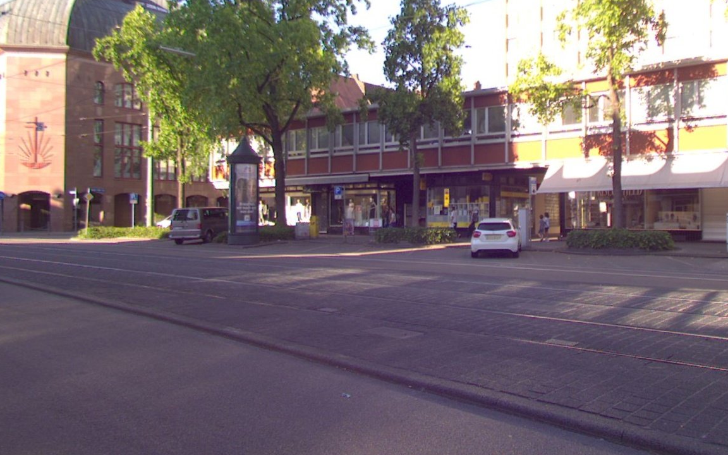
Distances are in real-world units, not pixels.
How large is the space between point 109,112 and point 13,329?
5980 cm

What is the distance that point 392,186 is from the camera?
42904 millimetres

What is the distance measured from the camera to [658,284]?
12.8 metres

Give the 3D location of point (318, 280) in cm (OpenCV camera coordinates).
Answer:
(-92, 107, 1369)

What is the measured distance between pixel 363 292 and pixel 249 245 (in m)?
22.4

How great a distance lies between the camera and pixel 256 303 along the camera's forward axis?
10225mm

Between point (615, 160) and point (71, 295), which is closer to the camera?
point (71, 295)

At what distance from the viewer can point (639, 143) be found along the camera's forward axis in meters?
27.4

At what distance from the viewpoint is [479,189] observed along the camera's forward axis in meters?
39.0

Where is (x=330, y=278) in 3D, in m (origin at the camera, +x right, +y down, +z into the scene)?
(-0.69, 1.07, 14.06)

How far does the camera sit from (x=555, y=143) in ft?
100

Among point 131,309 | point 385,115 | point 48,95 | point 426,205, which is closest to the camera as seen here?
point 131,309

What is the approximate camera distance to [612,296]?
10044 mm

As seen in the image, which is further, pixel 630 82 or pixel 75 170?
pixel 75 170

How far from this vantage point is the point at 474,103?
1340 inches

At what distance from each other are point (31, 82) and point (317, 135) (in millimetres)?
32597

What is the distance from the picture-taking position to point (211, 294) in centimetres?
1136

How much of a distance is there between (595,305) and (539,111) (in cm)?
1771

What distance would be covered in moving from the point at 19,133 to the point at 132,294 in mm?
56740

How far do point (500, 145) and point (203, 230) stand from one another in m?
16.6

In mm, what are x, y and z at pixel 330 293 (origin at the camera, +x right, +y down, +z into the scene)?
(-554, 1121, 11351)

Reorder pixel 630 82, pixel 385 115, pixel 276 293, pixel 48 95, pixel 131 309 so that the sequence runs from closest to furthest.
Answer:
1. pixel 131 309
2. pixel 276 293
3. pixel 630 82
4. pixel 385 115
5. pixel 48 95

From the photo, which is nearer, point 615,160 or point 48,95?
point 615,160
